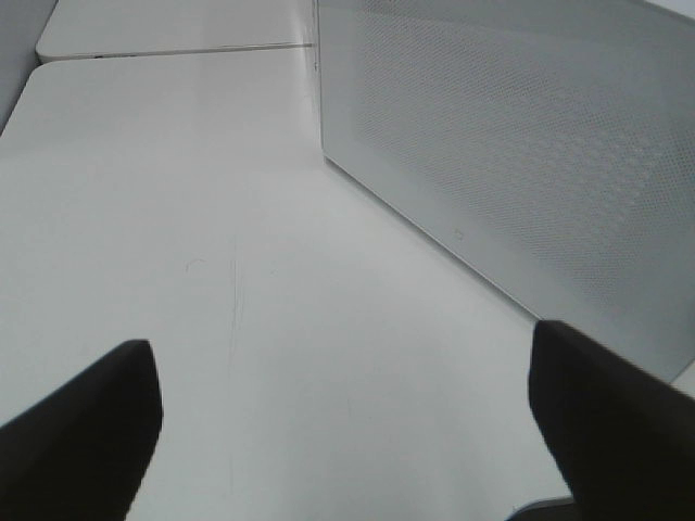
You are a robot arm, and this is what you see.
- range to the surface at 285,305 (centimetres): 44
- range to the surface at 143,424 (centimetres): 11
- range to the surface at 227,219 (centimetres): 50
